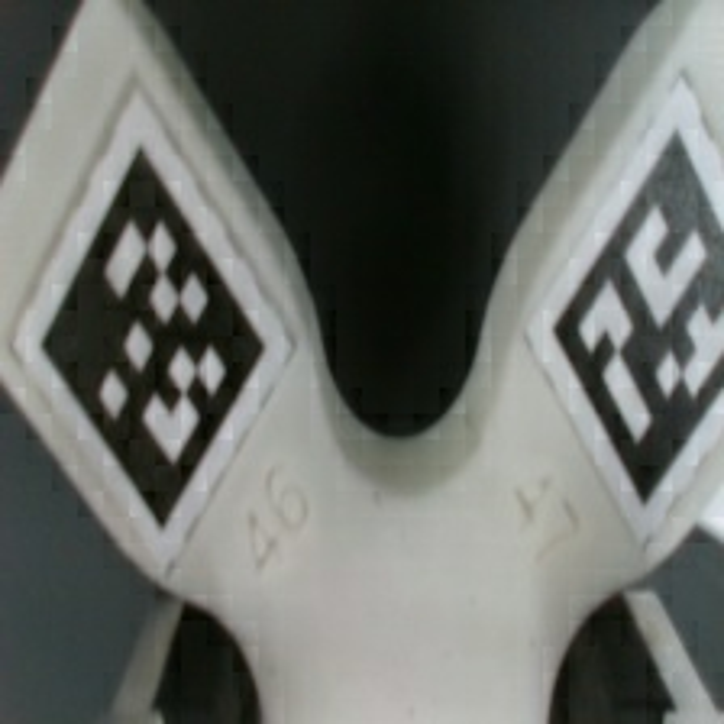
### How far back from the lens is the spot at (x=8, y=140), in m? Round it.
0.11 meters

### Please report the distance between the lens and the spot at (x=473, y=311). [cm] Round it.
12 centimeters

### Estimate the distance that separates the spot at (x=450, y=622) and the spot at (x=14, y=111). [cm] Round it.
11 centimeters

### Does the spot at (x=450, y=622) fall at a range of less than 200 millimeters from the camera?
yes

